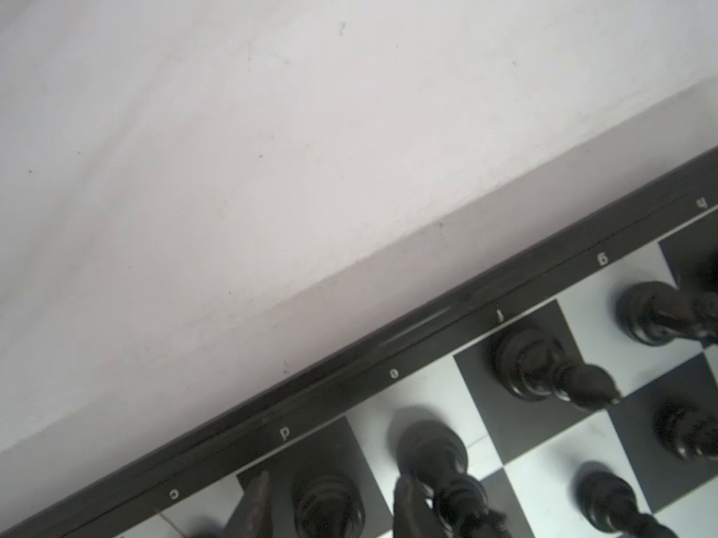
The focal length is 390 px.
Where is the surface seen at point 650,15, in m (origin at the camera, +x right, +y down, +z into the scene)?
(0.103, -0.084, 0.148)

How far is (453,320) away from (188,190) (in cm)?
9.4

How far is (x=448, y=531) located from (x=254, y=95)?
13.1 cm

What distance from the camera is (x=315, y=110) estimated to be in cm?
13.3

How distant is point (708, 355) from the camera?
0.126 m

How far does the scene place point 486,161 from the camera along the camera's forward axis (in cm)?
14.0

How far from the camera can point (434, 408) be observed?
0.115 meters

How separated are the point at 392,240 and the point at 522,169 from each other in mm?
52

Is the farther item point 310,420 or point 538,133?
point 538,133

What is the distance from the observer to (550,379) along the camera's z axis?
0.098 metres

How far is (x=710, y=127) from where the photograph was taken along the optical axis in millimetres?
150

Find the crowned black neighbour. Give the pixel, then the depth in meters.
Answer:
(436, 453), 0.104 meters

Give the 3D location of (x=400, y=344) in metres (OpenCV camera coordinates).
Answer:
(0.012, 0.021, 0.113)

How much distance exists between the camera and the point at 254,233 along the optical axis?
130 mm

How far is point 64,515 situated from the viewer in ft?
0.332

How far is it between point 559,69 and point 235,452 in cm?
16.0

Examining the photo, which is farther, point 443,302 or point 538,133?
point 538,133
